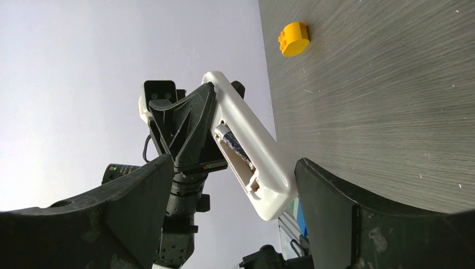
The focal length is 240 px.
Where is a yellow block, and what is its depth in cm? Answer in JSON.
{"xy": [294, 41], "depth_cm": 39.7}
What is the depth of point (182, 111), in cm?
23.4
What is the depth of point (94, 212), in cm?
6.8
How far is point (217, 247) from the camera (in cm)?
74.7
